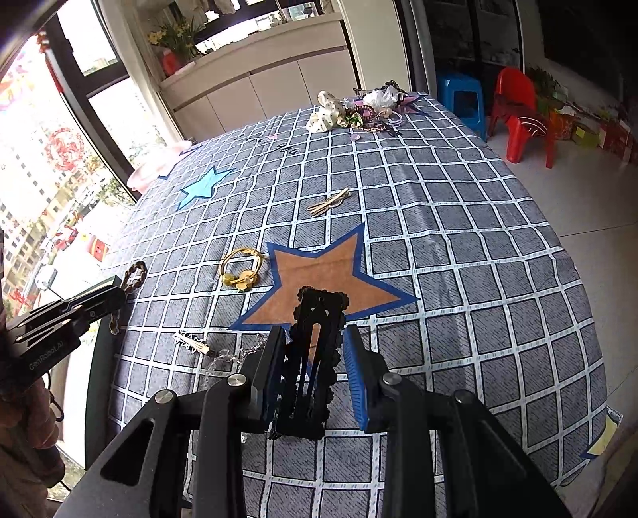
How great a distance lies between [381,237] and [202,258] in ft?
0.69

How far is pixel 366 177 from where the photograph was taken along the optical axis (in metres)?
0.29

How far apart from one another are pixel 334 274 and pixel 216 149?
494mm

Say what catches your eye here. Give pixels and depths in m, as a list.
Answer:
- spiky silver clip [193,343]: 0.212 m
- black hair clip [317,339]: 0.121 m

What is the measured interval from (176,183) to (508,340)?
2.056 ft

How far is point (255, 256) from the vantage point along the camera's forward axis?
0.862 ft

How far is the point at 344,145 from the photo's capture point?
0.35m

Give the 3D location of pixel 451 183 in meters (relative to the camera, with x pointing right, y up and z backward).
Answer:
(0.170, 0.108, -0.251)

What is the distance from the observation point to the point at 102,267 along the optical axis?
379 millimetres

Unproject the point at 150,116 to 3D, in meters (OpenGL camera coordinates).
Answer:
(-1.026, 0.985, -1.065)

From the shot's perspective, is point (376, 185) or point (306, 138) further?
point (306, 138)

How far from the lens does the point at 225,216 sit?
32.2 cm

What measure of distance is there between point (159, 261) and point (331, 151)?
0.31 meters

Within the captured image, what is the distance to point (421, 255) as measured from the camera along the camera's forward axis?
20.7cm

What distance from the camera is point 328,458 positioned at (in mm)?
136

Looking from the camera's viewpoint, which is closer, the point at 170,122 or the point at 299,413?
the point at 299,413

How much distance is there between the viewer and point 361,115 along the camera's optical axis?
15.29 inches
